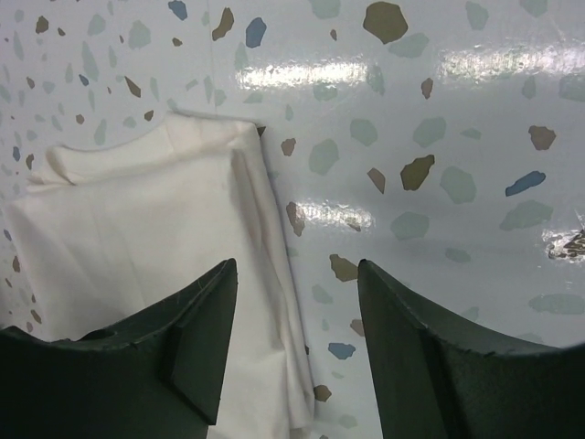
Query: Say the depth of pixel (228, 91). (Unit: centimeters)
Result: 21 centimeters
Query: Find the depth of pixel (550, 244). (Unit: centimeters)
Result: 16 centimeters
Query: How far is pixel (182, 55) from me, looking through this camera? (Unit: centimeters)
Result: 22 centimeters
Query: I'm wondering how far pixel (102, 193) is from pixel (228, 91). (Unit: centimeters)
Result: 13 centimeters
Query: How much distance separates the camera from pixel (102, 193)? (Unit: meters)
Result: 0.26 meters
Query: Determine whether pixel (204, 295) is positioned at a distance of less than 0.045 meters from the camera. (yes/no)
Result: no
